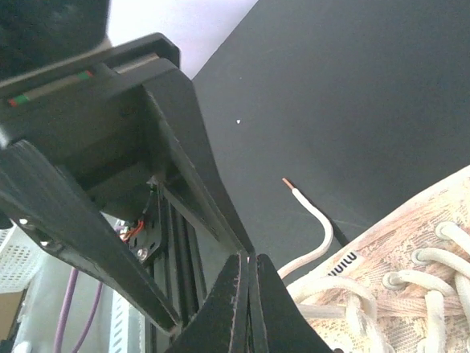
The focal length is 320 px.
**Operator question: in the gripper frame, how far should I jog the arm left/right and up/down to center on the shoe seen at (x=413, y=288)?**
right: 6.6 cm, down: 2.8 cm

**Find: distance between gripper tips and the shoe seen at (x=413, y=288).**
roughly 7.5 cm

